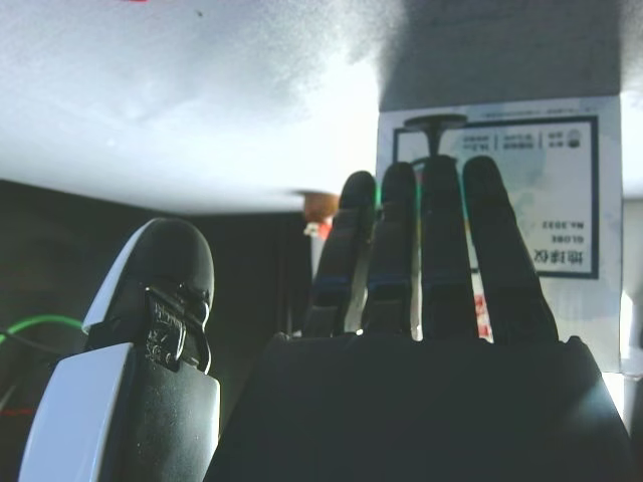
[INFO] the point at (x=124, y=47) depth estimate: 17 cm.
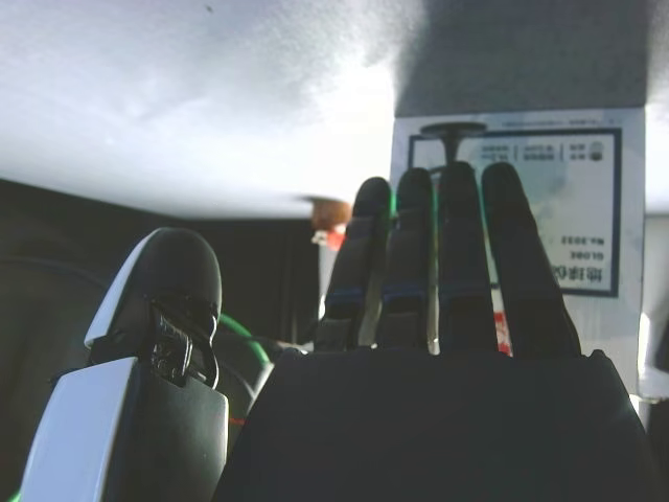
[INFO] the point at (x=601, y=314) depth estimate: 18 cm.
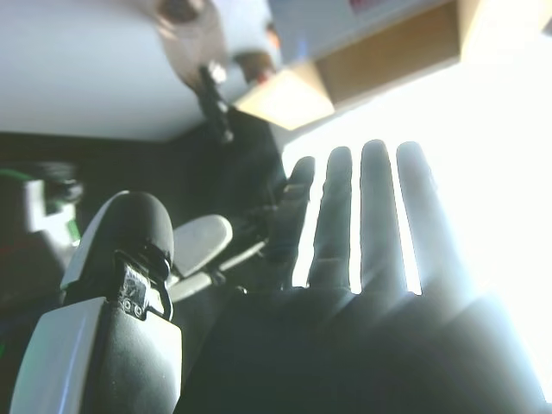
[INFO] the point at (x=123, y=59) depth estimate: 35 cm.
